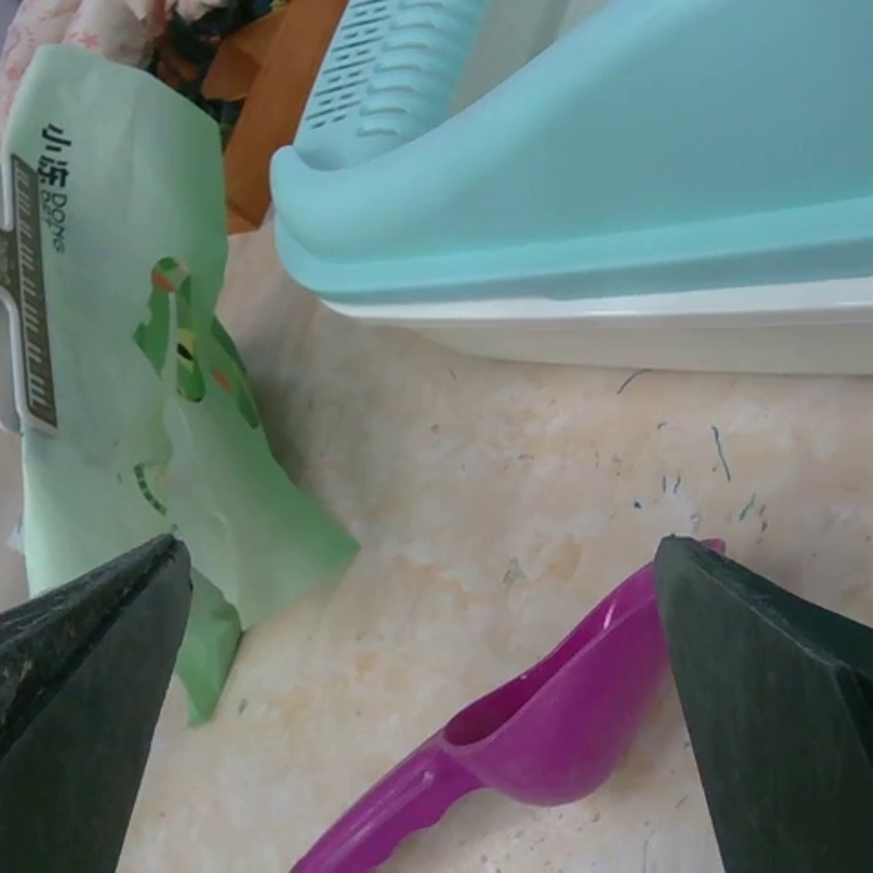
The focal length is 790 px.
Prompt: which direction does the purple plastic scoop at (530, 744) need to be dragged to reach the pale green printed plastic bag at (150, 462), right or left?
Response: Left.

Prompt: As seen in the frame, should the pale green printed plastic bag at (150, 462) be carried up or down to reach the purple plastic scoop at (530, 744)?
Response: Down.

